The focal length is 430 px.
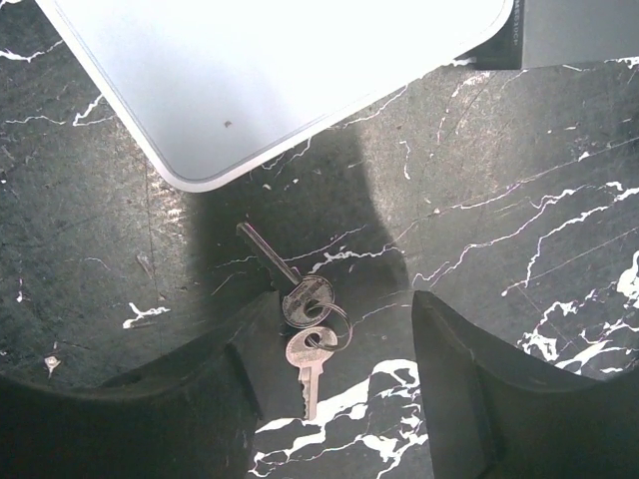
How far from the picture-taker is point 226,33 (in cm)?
10.4

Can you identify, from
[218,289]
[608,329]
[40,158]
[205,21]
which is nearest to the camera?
[205,21]

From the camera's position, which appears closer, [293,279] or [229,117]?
[229,117]

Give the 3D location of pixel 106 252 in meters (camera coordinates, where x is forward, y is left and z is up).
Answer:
(0.141, 0.067, -0.004)

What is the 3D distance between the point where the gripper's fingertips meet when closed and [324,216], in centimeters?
2.7

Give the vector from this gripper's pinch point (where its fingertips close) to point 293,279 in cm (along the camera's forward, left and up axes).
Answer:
(0.3, 1.2, 0.5)

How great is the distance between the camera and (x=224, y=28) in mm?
103

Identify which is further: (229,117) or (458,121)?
(458,121)

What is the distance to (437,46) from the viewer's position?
112 mm

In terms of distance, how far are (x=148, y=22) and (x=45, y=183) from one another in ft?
0.20

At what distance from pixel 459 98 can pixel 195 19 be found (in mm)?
83

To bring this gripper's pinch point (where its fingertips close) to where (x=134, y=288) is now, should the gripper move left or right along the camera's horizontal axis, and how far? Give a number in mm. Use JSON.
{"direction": "left", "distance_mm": 64}

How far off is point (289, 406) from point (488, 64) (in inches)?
5.58

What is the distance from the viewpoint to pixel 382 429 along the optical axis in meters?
0.18

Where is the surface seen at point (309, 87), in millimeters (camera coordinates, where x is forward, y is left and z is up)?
(111, 2, 39)

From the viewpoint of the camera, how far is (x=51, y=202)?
13.3 centimetres

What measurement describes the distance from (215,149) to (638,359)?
0.688 feet

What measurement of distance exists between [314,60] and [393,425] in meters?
0.15

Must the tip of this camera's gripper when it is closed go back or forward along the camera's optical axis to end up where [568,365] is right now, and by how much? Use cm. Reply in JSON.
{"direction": "forward", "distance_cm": 3.7}

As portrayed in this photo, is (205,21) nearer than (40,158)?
Yes

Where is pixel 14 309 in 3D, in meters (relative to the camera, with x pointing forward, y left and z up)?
(0.143, 0.096, -0.022)

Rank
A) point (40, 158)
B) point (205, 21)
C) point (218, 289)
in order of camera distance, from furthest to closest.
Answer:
point (218, 289) → point (40, 158) → point (205, 21)

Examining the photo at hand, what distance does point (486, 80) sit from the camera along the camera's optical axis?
5.41 inches

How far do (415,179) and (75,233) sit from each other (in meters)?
0.11

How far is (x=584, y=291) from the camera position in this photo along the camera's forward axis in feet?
0.57

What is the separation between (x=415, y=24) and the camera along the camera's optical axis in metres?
0.11

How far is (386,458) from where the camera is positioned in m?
0.19
